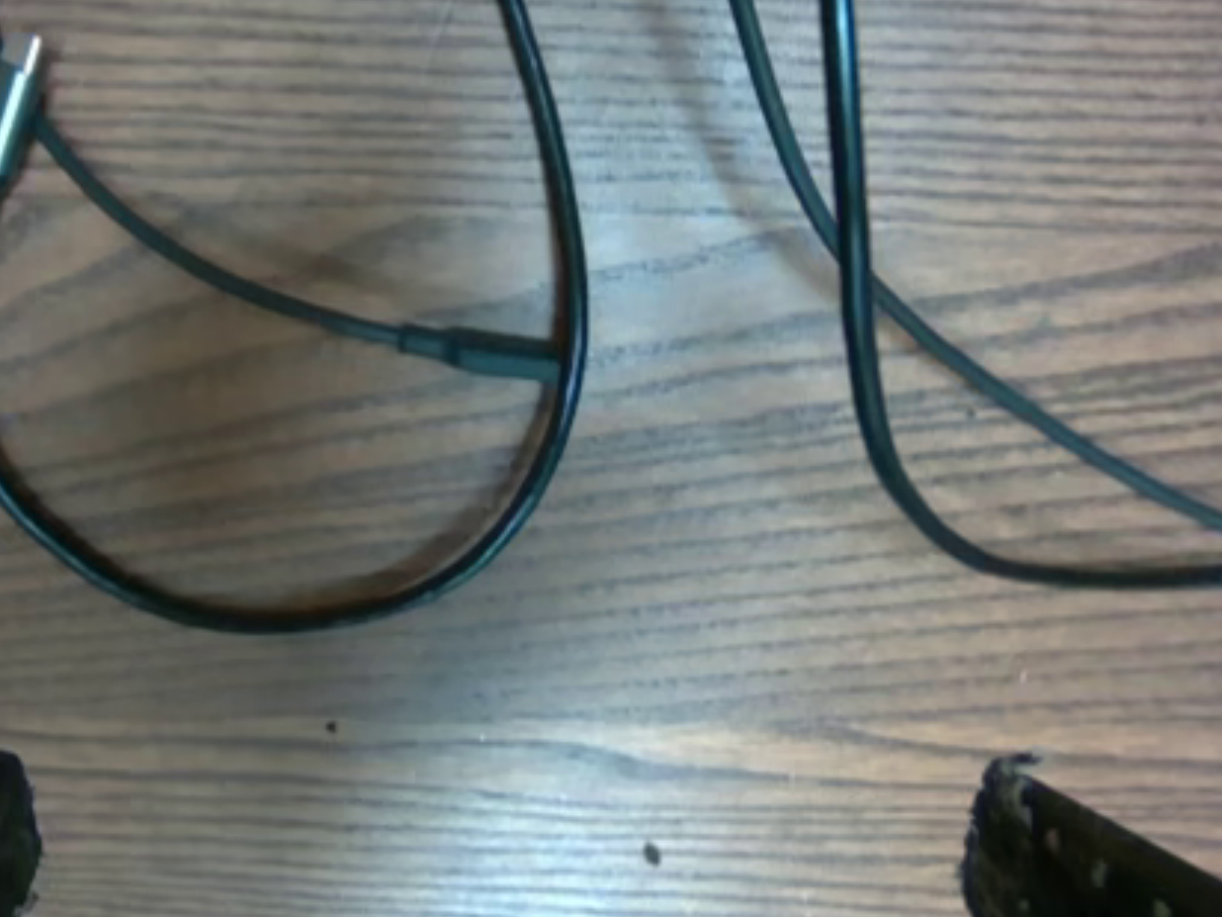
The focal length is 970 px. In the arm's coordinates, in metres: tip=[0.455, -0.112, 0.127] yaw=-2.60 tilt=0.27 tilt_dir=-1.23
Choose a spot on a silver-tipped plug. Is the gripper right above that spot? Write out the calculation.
Silver-tipped plug: pixel (13, 75)
Spot straight below the gripper: (478, 510)
Error right in the picture: about -0.093 m
Error up in the picture: about 0.091 m
Picture right, in the arm's axes = (cos(yaw), sin(yaw)) = (cos(-2.60), sin(-2.60)) = (-0.857, -0.516)
Picture up, in the arm's axes = (-sin(yaw), cos(yaw)) = (0.516, -0.857)
Move = error right * picture right + error up * picture up = -0.093 * (-0.857, -0.516) + 0.091 * (0.516, -0.857) = (0.127, -0.030) m
Goal = tip + move = (0.455, -0.112) + (0.127, -0.030) = (0.582, -0.142) m
Length of the move = sqrt(0.127^2 + (-0.030)^2) = 0.130 m
Lined up (within 0.02 m)? 0.130 >= 0.02, so no
